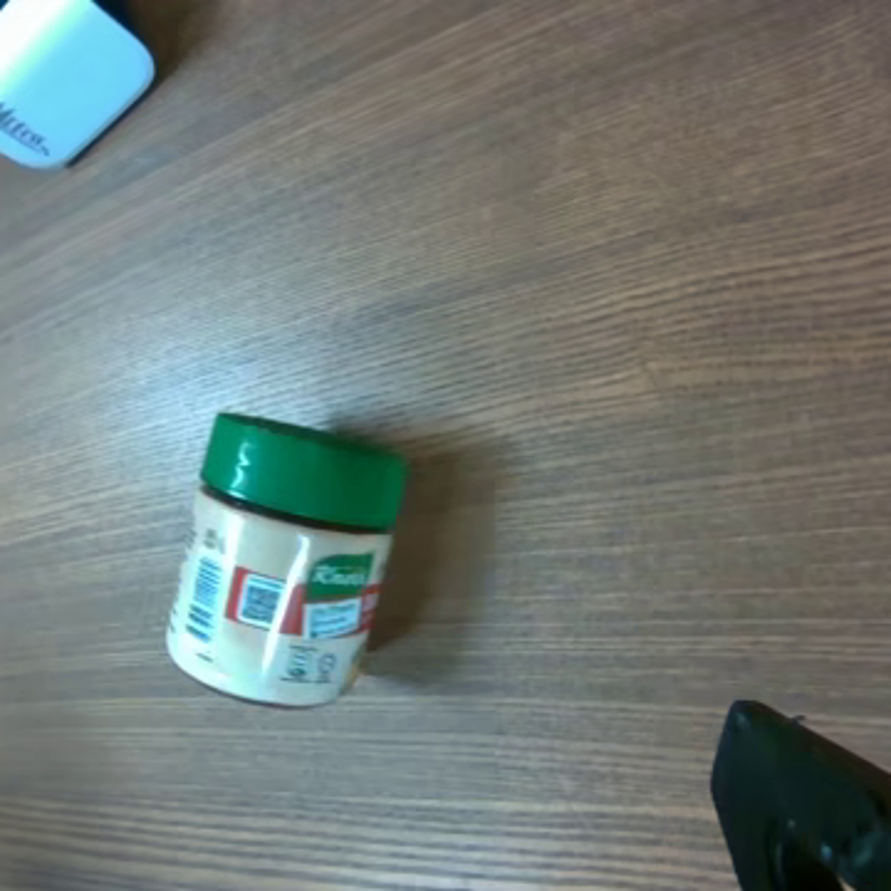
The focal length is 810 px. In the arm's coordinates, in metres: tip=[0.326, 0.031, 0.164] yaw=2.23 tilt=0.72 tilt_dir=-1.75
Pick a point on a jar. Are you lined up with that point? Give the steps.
Jar: pixel (283, 595)
Spot straight below the gripper: (624, 600)
Error right in the picture ~ -0.086 m
Error up in the picture ~ 0.002 m
Picture right, in the arm's axes = (cos(yaw), sin(yaw)) = (cos(2.23), sin(2.23)) = (-0.612, 0.790)
Picture up, in the arm's axes = (-sin(yaw), cos(yaw)) = (-0.790, -0.612)
Move = error right * picture right + error up * picture up = -0.086 * (-0.612, 0.790) + 0.002 * (-0.790, -0.612) = (0.051, -0.069) m
Target = tip + move = (0.326, 0.031) + (0.051, -0.069) = (0.377, -0.038) m
Distance to move = sqrt(0.051**2 + (-0.069)**2) = 0.086 m
Lined up (within 0.02 m)? 0.086 >= 0.02, so no
